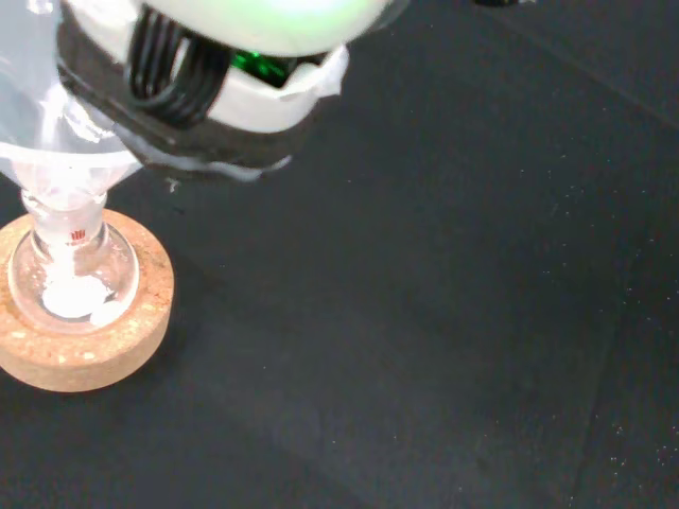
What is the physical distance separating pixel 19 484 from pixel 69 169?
6.05 inches

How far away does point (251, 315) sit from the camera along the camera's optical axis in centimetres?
31.9

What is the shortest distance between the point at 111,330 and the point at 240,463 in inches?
3.10

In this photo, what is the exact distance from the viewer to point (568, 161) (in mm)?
459

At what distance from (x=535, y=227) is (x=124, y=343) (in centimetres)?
26.4

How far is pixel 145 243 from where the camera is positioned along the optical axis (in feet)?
0.942

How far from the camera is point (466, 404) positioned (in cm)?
32.8

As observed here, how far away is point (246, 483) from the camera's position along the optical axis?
0.275m

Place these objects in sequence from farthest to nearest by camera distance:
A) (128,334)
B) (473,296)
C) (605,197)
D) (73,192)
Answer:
(605,197), (473,296), (128,334), (73,192)

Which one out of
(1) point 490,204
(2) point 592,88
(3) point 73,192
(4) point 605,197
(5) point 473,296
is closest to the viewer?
(3) point 73,192

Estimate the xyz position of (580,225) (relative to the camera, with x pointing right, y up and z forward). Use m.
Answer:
(0.156, 0.020, 0.427)

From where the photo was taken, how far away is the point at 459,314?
0.358 metres

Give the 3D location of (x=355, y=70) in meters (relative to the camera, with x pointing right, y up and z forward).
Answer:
(0.009, 0.127, 0.445)

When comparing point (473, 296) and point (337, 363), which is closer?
point (337, 363)

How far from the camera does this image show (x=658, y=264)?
42.9cm

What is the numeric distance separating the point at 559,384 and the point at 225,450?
183mm

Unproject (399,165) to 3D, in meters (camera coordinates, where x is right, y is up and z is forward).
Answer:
(0.036, 0.056, 0.407)

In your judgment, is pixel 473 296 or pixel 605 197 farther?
pixel 605 197

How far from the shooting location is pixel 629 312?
397 mm

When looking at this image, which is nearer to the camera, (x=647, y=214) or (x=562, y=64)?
(x=647, y=214)

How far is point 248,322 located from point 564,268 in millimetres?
203

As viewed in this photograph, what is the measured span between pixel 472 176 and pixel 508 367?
13.4cm

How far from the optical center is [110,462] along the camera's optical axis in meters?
0.264
